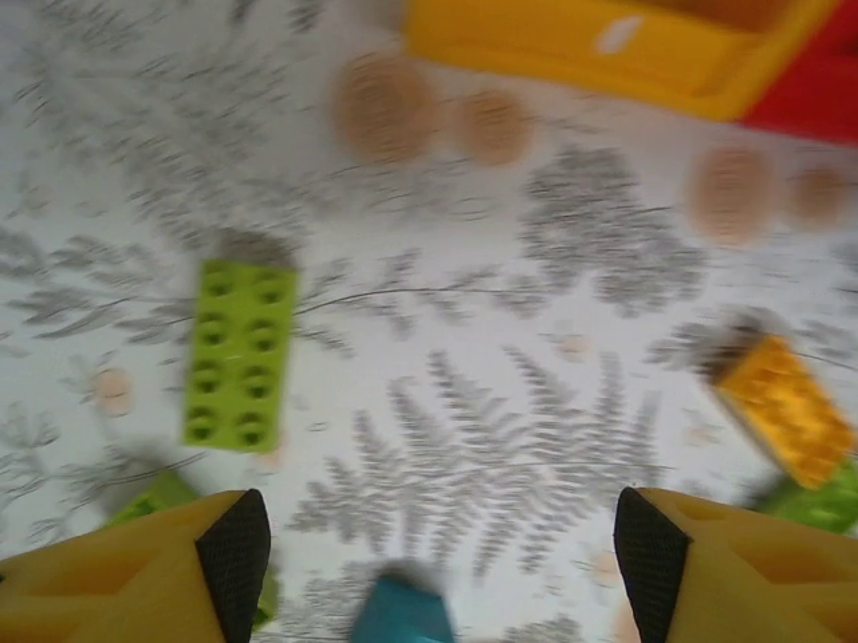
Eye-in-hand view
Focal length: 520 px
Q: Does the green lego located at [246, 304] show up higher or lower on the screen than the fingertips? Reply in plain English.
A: The green lego located at [246, 304] is higher in the picture.
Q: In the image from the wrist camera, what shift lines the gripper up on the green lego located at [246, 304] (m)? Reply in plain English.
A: Depth aside, aligning with the green lego located at [246, 304] needs a move of 0.064 meters left and 0.002 meters up.
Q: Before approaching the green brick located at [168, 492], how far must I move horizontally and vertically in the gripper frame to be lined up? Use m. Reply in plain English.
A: Aligning the claw with the green brick located at [168, 492] in the tool frame takes 0.094 meters left and 0.060 meters down.
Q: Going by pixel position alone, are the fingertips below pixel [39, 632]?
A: No.
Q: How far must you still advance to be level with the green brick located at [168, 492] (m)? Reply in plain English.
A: Measured along the approach axis, the fingertips are short of the green brick located at [168, 492] by 0.066 meters.
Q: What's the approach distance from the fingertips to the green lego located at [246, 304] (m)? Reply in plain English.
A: The remaining forward travel before the fingers are even with the green lego located at [246, 304] is 0.087 meters.
